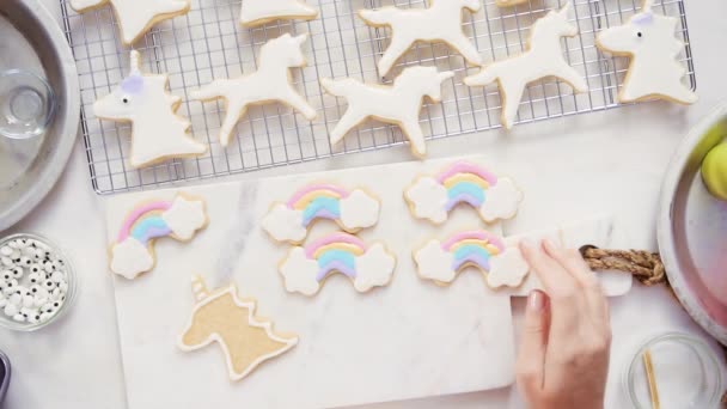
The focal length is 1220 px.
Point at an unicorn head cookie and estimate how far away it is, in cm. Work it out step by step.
Location: (148, 117)
Edges: (121, 81), (179, 157)
Size in pixels = √((179 - 121)² + (157 - 81)²) = 96 px
Real size ≈ 7.8 cm
Distance = focal length · real size / size in pixels = 1220 · 7.8 / 96 = 99.1 cm
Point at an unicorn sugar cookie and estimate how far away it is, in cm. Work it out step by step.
Location: (389, 102)
Edges: (328, 92), (440, 96)
Size in pixels = √((440 - 328)² + (96 - 92)²) = 112 px
Real size ≈ 9.2 cm
Distance = focal length · real size / size in pixels = 1220 · 9.2 / 112 = 100.2 cm
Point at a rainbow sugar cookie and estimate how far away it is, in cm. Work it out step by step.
Location: (321, 209)
Edges: (262, 221), (378, 202)
Size in pixels = √((378 - 262)² + (221 - 202)²) = 118 px
Real size ≈ 9.7 cm
Distance = focal length · real size / size in pixels = 1220 · 9.7 / 118 = 100.3 cm
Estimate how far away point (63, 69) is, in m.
0.998
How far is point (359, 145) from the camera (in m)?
1.023
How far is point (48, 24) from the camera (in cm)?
99.6
